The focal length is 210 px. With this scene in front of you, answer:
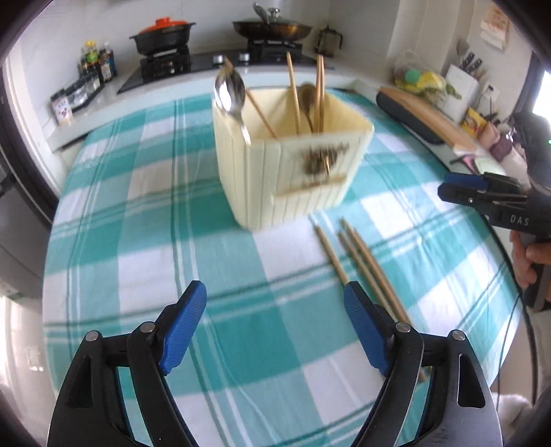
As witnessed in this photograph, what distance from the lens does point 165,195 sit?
0.279m

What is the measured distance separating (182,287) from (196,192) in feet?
0.458

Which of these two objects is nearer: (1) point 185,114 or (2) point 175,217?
(2) point 175,217

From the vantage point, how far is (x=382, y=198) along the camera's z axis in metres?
0.316

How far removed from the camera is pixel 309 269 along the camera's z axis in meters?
0.238

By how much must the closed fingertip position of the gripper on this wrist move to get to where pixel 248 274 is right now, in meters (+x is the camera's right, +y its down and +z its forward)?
(-0.027, 0.017, 0.097)

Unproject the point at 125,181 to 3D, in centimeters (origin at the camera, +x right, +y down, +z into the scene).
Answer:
(-25.1, -7.9, 29.1)

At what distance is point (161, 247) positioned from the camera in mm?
234

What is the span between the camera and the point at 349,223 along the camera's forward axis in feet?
0.921

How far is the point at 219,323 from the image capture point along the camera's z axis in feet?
0.635

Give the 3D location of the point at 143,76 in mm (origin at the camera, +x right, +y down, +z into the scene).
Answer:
(-449, -520, 487)

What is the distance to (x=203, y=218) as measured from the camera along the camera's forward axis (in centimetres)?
26.3

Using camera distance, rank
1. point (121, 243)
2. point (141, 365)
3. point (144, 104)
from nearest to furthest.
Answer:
1. point (141, 365)
2. point (121, 243)
3. point (144, 104)

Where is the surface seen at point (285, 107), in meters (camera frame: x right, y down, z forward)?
(0.016, -0.162, 0.255)

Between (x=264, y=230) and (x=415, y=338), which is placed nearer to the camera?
(x=415, y=338)

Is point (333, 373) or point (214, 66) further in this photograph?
point (214, 66)

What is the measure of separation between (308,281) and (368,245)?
0.327 feet

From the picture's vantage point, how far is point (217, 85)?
0.637ft

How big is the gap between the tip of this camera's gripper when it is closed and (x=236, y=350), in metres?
0.105

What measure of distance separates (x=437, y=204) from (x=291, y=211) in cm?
31.5

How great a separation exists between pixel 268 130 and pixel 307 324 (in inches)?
9.30

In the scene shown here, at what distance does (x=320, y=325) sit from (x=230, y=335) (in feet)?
0.301

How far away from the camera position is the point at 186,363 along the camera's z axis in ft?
0.542

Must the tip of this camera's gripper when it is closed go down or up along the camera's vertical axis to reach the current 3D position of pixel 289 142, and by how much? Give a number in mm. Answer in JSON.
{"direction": "up", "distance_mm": 104}

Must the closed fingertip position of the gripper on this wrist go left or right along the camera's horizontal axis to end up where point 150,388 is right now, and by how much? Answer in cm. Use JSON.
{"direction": "left", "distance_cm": 3.7}

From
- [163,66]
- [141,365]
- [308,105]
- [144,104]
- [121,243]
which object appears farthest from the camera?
[163,66]

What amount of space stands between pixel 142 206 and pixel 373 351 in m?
0.314
